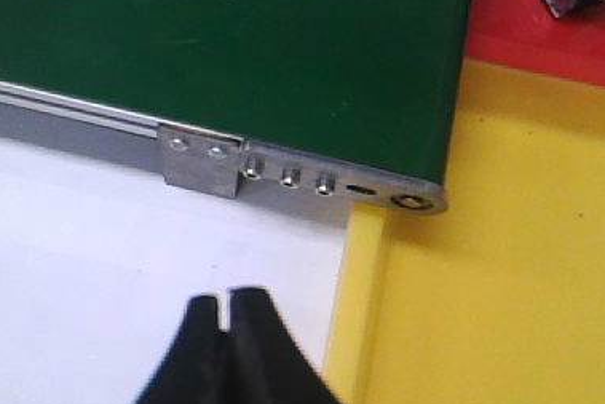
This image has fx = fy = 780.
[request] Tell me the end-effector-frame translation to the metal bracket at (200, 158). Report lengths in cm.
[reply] 1.3 cm to the left, 4.7 cm down, 19.5 cm forward.
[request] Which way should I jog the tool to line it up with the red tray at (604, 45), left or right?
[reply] Right.
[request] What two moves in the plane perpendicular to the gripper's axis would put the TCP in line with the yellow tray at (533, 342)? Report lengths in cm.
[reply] 12.9 cm to the right, 12.9 cm down.
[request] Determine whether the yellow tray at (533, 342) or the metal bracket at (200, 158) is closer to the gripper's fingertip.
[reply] The metal bracket.
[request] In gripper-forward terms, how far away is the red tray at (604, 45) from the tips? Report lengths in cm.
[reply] 28.5 cm.
